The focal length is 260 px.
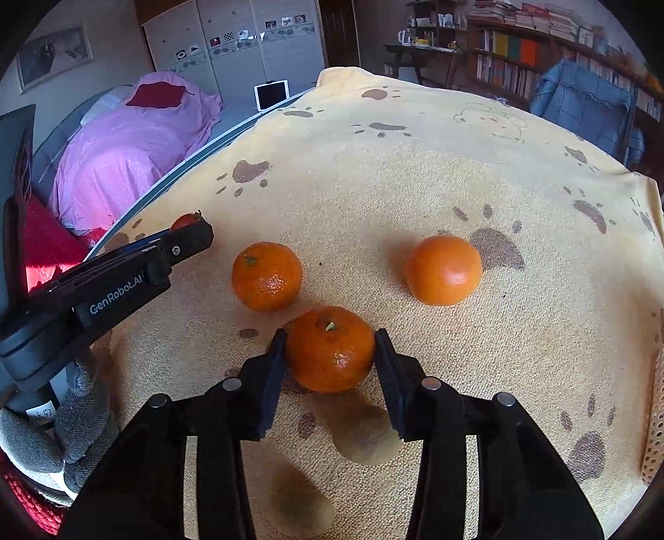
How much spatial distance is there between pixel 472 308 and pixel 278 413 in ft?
0.388

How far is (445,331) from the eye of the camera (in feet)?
0.404

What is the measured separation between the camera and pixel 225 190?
230 mm

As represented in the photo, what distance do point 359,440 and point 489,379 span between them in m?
0.074

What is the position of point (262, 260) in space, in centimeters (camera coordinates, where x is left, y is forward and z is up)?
(3.4, 12.7, 0.6)

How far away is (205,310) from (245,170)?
0.160 meters

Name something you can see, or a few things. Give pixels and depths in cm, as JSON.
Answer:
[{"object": "tangerine", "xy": [330, 349], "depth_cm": 9.8}]

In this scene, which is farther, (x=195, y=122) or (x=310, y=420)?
(x=195, y=122)

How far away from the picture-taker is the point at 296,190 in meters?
0.207

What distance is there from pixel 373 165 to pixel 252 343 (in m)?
0.171

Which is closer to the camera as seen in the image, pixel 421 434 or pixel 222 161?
pixel 421 434

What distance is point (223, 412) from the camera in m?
0.063

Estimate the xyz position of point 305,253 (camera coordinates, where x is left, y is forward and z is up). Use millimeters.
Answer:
(16, 167, 13)

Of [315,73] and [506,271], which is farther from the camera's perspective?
[315,73]

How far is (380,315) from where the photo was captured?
0.135 meters

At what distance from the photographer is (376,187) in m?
0.192

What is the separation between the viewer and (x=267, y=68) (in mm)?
2590

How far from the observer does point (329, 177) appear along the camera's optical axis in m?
0.209
